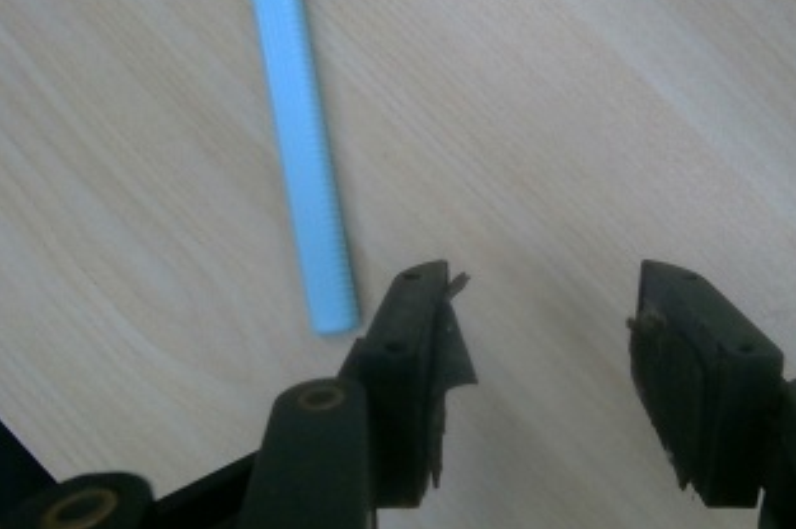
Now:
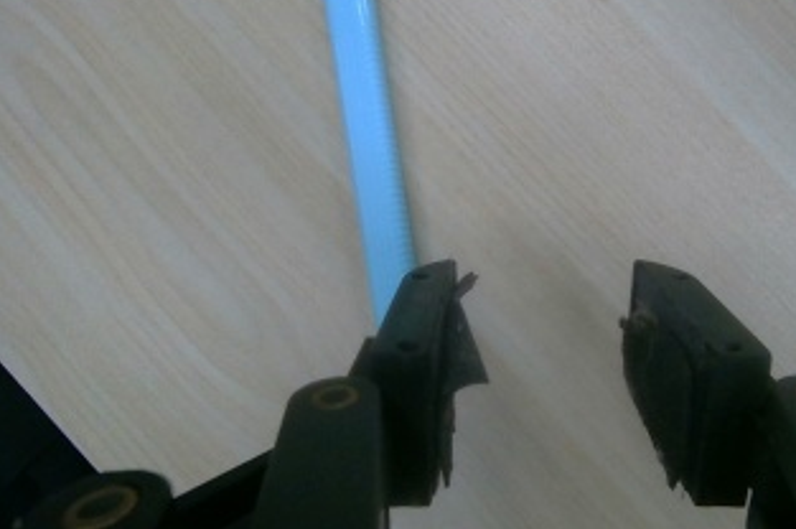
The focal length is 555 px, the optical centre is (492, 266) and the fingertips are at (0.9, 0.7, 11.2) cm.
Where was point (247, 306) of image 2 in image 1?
[180, 279]
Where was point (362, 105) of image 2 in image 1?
[285, 73]
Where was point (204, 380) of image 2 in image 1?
[138, 355]
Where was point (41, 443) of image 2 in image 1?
out of view
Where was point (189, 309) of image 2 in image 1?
[121, 283]
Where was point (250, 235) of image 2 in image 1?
[181, 207]
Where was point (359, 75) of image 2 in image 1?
[282, 44]
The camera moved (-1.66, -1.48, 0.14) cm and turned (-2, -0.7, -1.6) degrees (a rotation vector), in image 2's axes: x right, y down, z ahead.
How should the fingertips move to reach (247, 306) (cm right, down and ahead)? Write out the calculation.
Match in image 1: (180, 279)
Lens distortion: small
With the camera's turn undone = (180, 279) rotated by (2, 0.7, 1.6) degrees = (189, 251)
Disparity in x = 189 − 247 = -58 px
Pixels from centre = 189 − 492 = -303 px
Depth = (focal length × move right − pixels from centre × move ahead) ÷ disparity = (555 × (-1.66) − (-303) × 0.14) ÷ (-58) = (-921.3 − (-42.42)) ÷ (-58) = -878.88 ÷ (-58) = 15.2 cm
Right of the camera = (x − centre x) × depth ÷ focal length = (247 − 492) × 15.2 ÷ 555 = -6.7 cm
Down from the camera = (y − centre y) × depth ÷ focal length = (306 − 266) × 15.2 ÷ 555 = 1.1 cm
Offset = (right, down, depth) − fingertips = (-6.7, 1.1, 15.2) − (0.9, 0.7, 11.2) = (-7.6, 0.4, 4.0) cm
If I closed now, would that point be between the fingertips? no
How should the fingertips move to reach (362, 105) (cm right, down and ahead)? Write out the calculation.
Match in image 1: (285, 73)
Lens distortion: small
With the camera's turn undone = (285, 73) rotated by (2, 0.7, 1.6) degrees = (296, 46)
Disparity in x = 296 − 362 = -66 px
Pixels from centre = 296 − 492 = -196 px
Depth = (focal length × move right − pixels from centre × move ahead) ÷ disparity = (555 × (-1.66) − (-196) × 0.14) ÷ (-66) = (-921.3 − (-27.44)) ÷ (-66) = -893.86 ÷ (-66) = 13.5 cm
Right of the camera = (x − centre x) × depth ÷ focal length = (362 − 492) × 13.5 ÷ 555 = -3.2 cm
Down from the camera = (y − centre y) × depth ÷ focal length = (105 − 266) × 13.5 ÷ 555 = -3.9 cm
Offset = (right, down, depth) − fingertips = (-3.2, -3.9, 13.5) − (0.9, 0.7, 11.2) = (-4.1, -4.6, 2.3) cm
If I closed now, would that point be between the fingertips? no
